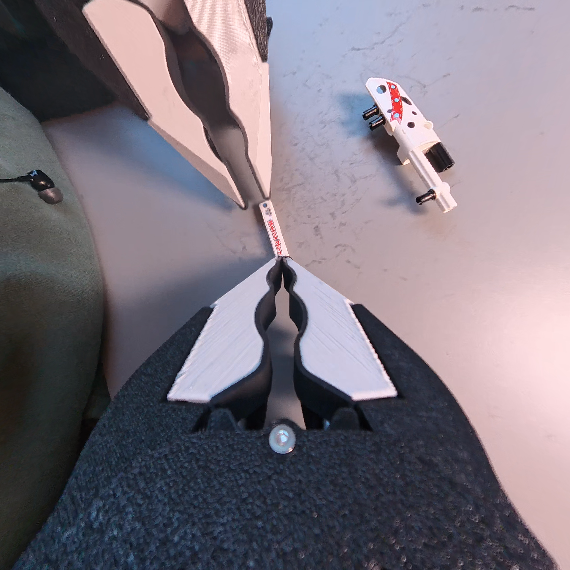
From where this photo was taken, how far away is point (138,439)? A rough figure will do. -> About 5 centimetres.
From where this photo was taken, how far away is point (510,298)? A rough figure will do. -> About 13 centimetres.
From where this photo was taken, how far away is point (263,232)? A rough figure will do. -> About 17 centimetres.
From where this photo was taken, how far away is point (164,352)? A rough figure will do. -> About 8 centimetres.
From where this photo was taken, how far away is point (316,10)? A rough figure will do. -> About 17 centimetres.
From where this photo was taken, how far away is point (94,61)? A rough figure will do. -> About 11 centimetres.
